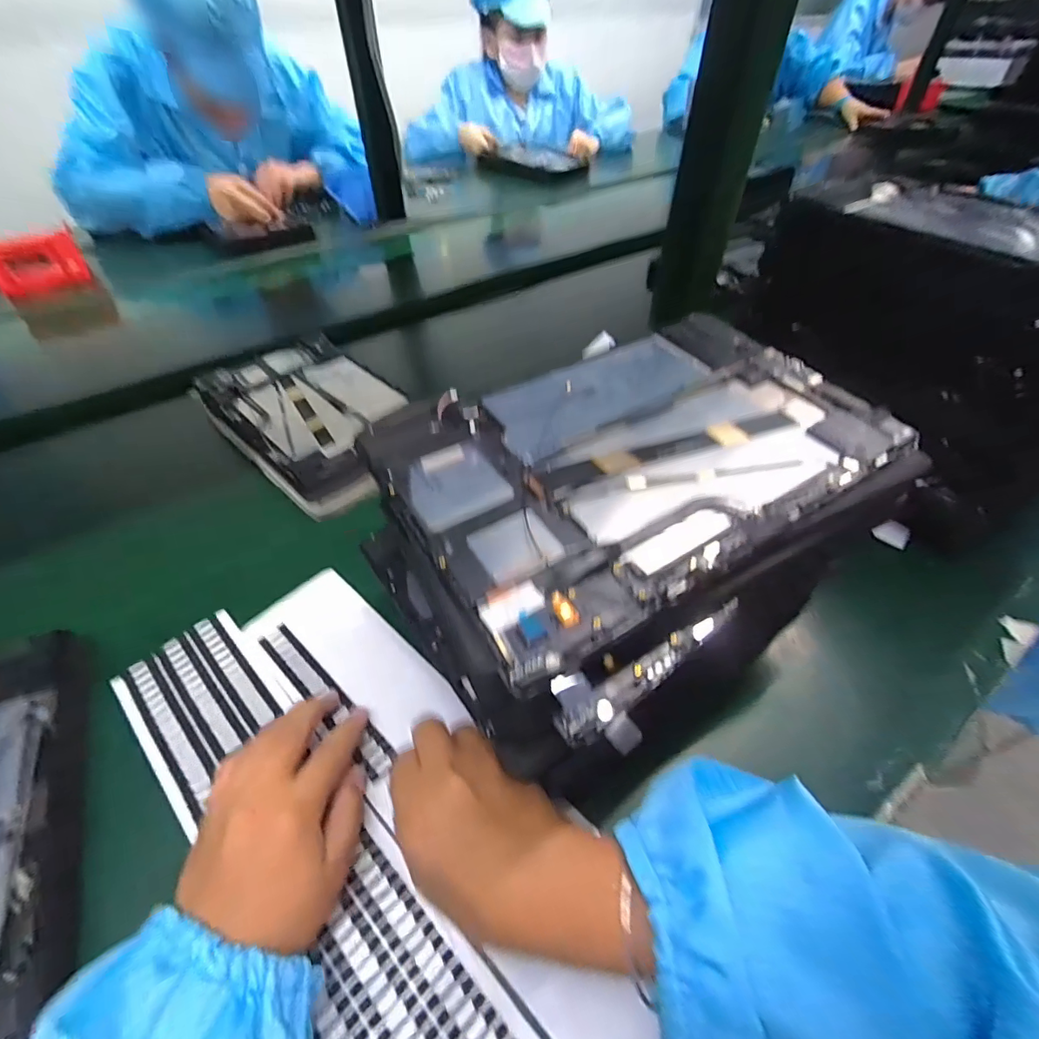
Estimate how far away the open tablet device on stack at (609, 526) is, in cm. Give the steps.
Edges: (432, 620), (890, 415)
Physical size ~ 24.4 cm
Apparent size = sqrt((890 - 432)**2 + (620 - 415)**2) = 502 px
Focal length ~ 490 px
Depth = focal length * physical size / apparent size = 490 * 24.4 / 502 = 23.8 cm
